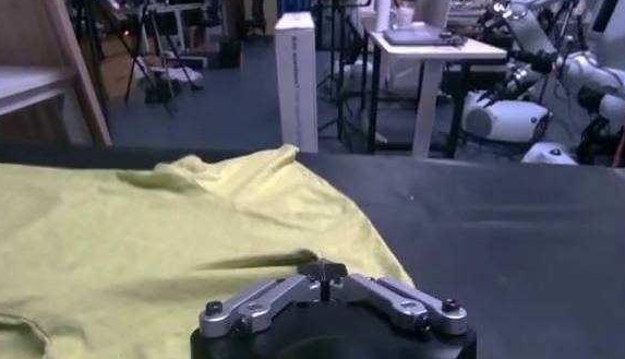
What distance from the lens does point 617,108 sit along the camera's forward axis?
1.368 metres

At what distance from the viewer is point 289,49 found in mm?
1014

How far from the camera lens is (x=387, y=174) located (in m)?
0.427

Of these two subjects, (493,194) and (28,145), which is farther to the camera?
(28,145)

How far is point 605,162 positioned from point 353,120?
5.528ft

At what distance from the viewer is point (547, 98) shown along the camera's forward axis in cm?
313.2

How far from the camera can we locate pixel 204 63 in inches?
195.21

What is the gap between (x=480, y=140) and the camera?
2.476 meters

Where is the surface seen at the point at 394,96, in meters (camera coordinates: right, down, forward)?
(0.752, -0.763, 3.342)

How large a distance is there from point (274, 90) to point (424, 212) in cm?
368.2

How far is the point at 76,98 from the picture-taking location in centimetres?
110.6

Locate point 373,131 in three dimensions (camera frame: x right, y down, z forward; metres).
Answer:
(0.360, -0.283, 2.145)

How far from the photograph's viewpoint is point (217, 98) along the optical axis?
3599mm

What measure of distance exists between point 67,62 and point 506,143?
247.8 centimetres

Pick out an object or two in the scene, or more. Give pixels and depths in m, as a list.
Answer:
- shirt [117,227]: 0.339 m

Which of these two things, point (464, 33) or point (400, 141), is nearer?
point (464, 33)

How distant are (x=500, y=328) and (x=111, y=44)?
4139 mm

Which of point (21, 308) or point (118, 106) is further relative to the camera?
point (118, 106)
